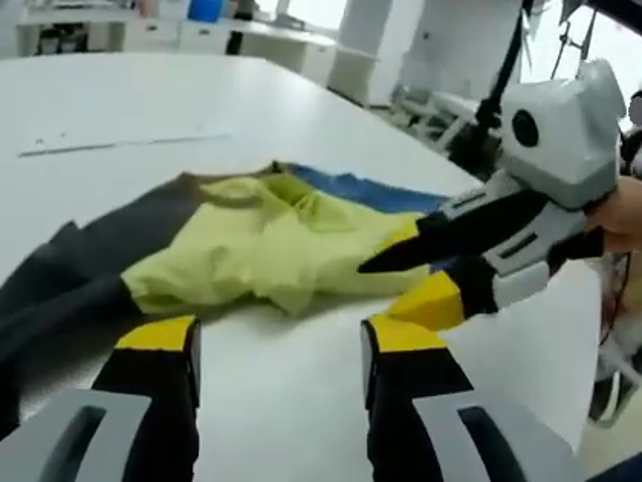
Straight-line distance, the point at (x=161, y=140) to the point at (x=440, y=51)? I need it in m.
5.001

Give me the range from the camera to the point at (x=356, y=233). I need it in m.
0.306

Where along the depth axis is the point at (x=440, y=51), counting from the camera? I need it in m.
4.061

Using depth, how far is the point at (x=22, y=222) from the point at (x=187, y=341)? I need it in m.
0.229

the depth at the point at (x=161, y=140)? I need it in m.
0.363

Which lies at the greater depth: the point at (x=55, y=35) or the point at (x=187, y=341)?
point at (x=55, y=35)

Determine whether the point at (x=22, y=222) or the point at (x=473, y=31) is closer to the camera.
point at (x=22, y=222)

